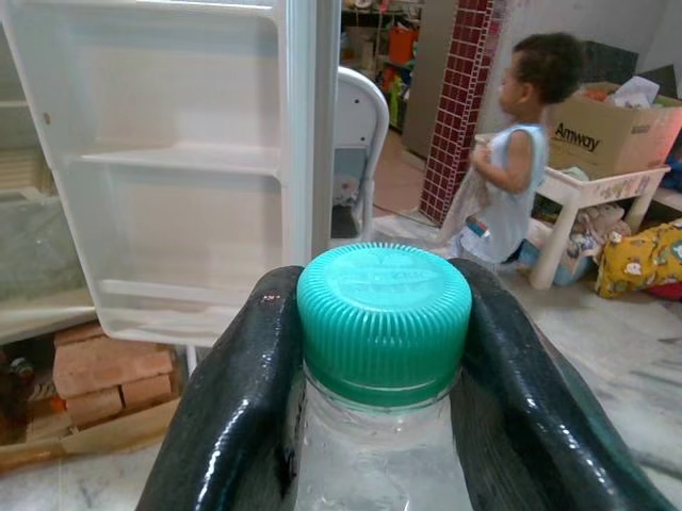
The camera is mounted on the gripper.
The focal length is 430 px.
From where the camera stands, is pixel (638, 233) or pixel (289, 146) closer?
pixel (289, 146)
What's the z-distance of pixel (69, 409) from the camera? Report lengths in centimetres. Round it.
85 centimeters
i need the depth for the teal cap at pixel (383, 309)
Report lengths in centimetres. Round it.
7 centimeters
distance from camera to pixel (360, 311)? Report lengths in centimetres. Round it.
7 centimeters
